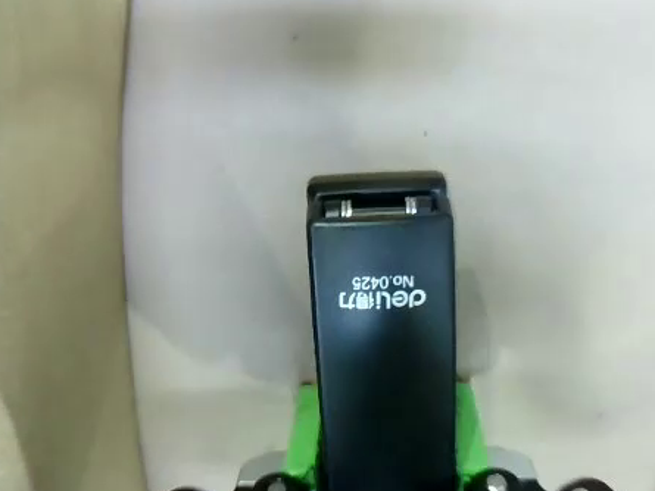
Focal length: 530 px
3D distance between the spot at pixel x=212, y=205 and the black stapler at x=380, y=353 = 57 mm
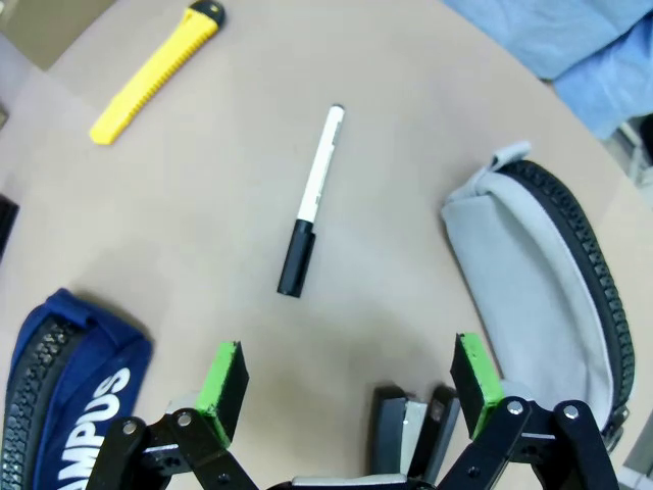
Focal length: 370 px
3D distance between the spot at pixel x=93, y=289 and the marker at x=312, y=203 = 168 mm
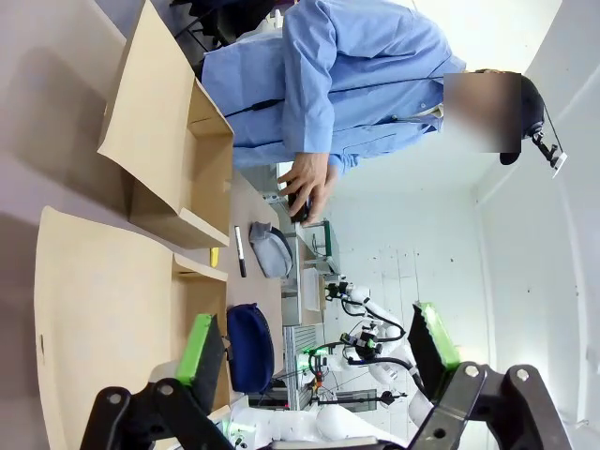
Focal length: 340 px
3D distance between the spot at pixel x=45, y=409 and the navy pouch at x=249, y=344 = 620 mm
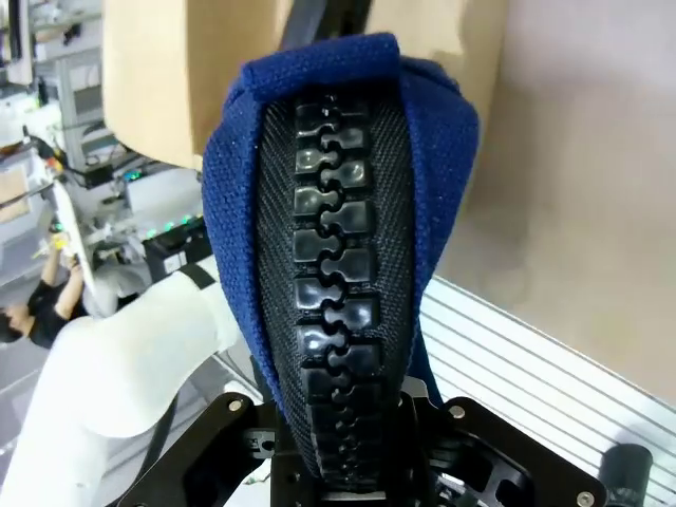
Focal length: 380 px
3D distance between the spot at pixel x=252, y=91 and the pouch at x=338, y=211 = 28 mm
